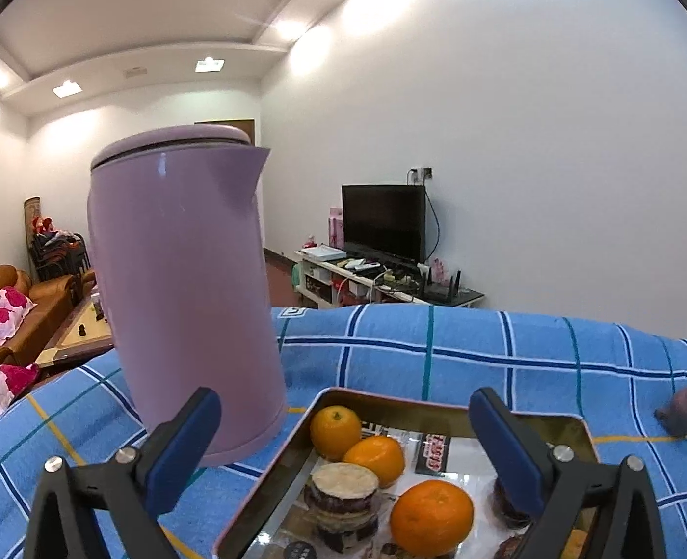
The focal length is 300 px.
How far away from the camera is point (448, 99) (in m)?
1.401

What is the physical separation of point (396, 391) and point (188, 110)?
449.8 cm

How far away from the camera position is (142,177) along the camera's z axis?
126 millimetres

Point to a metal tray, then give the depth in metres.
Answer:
(392, 401), 0.195 metres

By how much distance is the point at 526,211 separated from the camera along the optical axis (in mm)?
1191

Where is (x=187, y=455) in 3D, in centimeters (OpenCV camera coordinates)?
(-4.8, 5.3, 7.1)

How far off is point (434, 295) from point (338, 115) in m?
1.784

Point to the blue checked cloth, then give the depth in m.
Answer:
[524, 357], 0.238 m

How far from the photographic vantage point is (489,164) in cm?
130.4

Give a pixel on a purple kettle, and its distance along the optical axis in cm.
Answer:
[181,282], 15.0 cm

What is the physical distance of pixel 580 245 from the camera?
0.984 metres

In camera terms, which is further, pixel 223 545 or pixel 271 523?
pixel 271 523

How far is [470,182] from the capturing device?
142.4cm

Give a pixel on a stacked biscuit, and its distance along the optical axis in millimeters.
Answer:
(343, 494), 123 millimeters

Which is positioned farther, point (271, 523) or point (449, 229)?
point (449, 229)

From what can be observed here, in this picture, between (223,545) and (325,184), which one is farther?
(325,184)

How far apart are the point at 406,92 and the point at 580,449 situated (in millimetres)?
2019

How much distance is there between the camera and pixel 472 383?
0.234 metres

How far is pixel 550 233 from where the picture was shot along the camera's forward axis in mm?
1103

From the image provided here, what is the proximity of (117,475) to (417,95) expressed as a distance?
78.91 inches

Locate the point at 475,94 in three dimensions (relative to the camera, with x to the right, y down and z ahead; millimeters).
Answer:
(682, -987, 1247)
